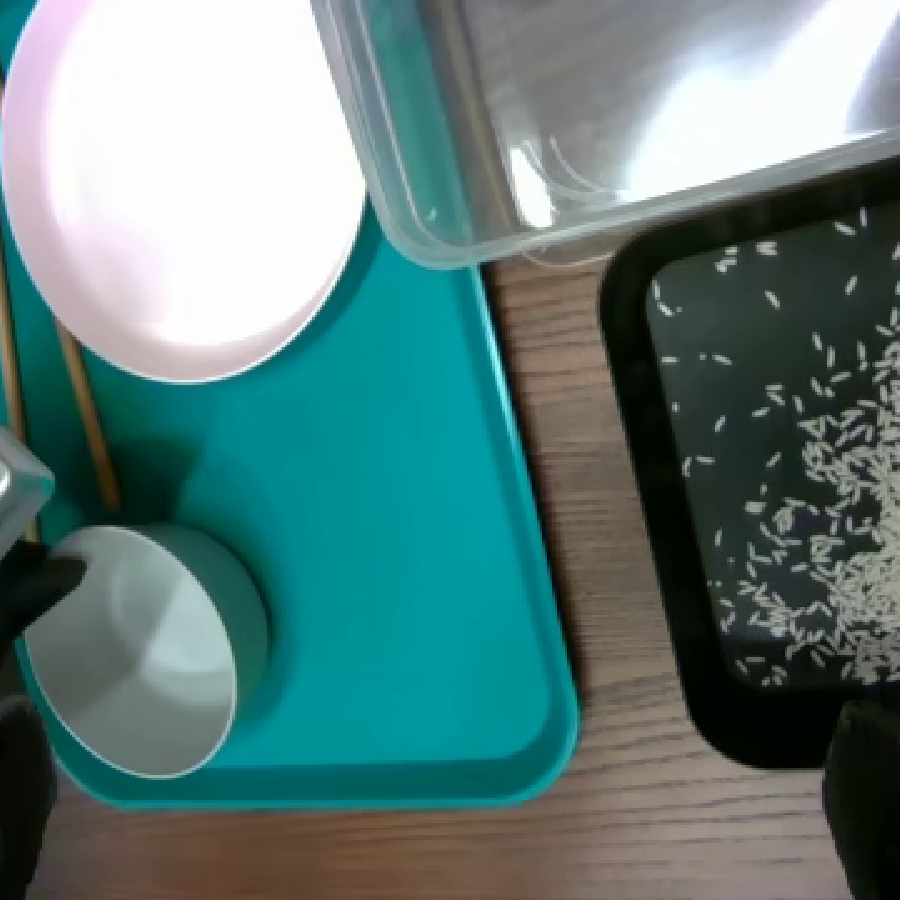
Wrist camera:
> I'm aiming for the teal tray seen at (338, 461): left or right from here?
left
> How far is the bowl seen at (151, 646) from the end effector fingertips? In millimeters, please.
358
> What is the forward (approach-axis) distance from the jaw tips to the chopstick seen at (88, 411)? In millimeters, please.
297
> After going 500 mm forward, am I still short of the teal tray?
Nope
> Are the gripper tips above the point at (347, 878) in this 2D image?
Yep
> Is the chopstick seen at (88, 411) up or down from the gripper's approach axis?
down
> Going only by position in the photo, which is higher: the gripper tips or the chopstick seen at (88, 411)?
The chopstick seen at (88, 411)
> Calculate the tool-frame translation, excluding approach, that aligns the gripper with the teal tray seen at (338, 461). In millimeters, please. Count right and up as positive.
[-44, -83]
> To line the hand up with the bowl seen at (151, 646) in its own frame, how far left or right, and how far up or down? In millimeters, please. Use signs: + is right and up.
[-148, -194]
